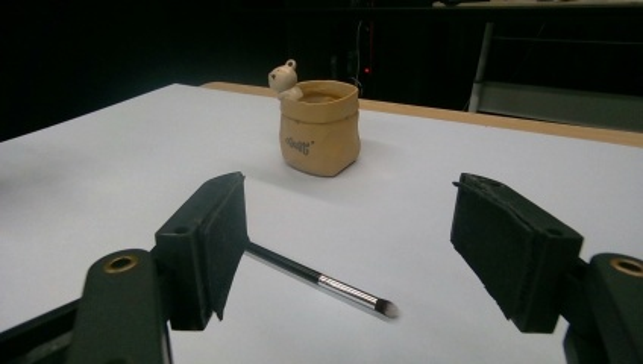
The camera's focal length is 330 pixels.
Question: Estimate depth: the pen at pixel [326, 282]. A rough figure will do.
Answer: about 0.22 m

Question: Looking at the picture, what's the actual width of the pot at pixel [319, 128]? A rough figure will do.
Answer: about 0.07 m

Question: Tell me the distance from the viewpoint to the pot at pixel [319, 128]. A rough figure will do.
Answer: about 0.30 m

